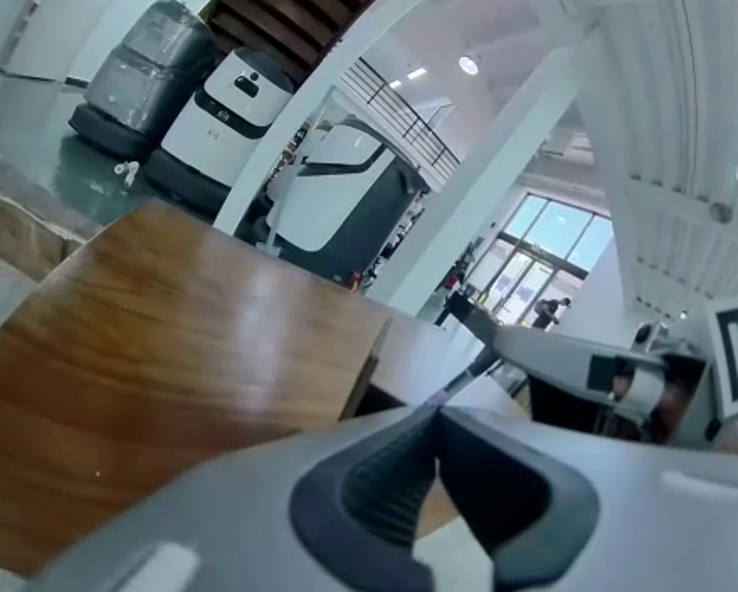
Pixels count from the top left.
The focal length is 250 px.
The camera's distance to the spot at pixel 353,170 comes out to 1.33 m.
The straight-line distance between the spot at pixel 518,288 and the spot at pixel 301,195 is 5.82 m.
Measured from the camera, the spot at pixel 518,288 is 5.52 m away.
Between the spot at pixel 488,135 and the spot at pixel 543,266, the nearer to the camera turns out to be the spot at pixel 488,135.
